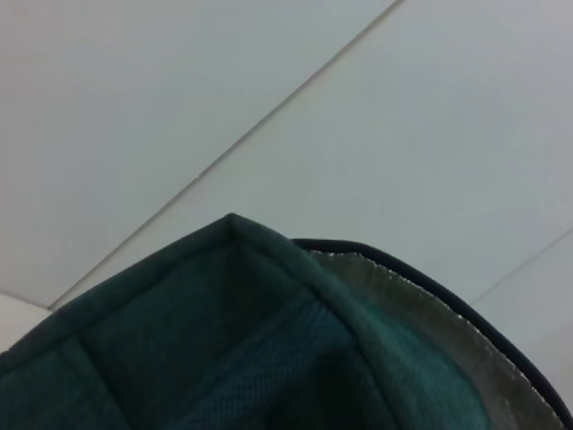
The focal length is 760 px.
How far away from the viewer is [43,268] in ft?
1.421

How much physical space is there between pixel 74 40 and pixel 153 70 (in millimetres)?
42

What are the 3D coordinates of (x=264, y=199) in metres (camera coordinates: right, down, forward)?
(-0.014, -0.010, 0.471)

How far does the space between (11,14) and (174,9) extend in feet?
0.231

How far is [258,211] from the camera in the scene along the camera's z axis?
478mm

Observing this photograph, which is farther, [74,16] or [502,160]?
[502,160]

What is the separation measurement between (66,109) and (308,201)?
18.1 centimetres

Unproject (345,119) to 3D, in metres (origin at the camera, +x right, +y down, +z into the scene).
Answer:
(0.035, -0.056, 0.451)

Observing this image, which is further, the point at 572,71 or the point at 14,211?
the point at 572,71

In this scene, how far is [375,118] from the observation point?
0.462 metres

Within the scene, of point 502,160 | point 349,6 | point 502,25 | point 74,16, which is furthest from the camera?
point 502,160

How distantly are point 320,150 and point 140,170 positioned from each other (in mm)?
113

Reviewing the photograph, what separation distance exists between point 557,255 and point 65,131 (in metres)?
0.503

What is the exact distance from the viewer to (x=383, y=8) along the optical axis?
401mm

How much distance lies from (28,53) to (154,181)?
0.108 metres

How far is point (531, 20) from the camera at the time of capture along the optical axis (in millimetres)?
461

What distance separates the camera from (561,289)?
77.7cm

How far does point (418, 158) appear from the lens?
1.675ft

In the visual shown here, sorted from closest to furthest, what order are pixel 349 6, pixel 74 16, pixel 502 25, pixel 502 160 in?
pixel 74 16, pixel 349 6, pixel 502 25, pixel 502 160

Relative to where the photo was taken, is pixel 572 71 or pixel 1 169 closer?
pixel 1 169

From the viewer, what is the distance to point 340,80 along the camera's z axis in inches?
16.77

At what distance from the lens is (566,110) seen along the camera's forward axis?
54.7 centimetres

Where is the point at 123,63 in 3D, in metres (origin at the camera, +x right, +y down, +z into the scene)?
(-0.076, -0.071, 0.357)
